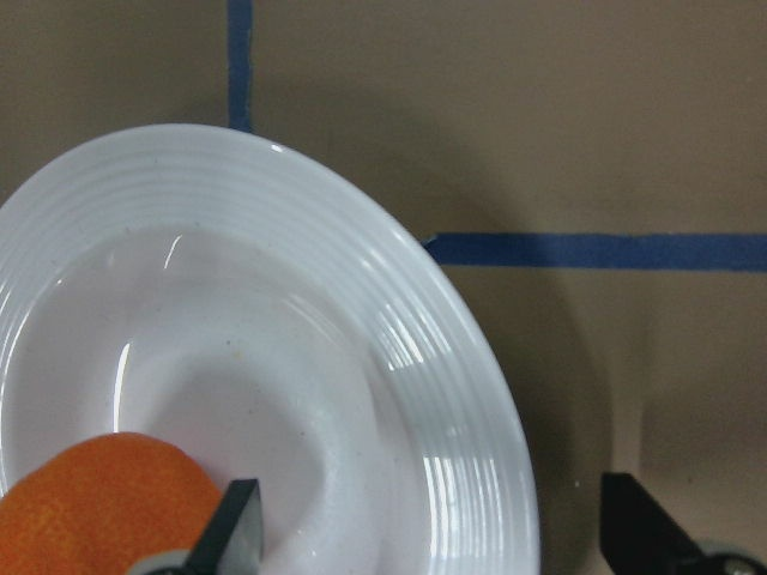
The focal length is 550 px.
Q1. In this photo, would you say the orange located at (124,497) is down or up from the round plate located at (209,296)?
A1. down

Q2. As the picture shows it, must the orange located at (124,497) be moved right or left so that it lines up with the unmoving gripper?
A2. right

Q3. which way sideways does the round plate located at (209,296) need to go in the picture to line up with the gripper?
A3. right

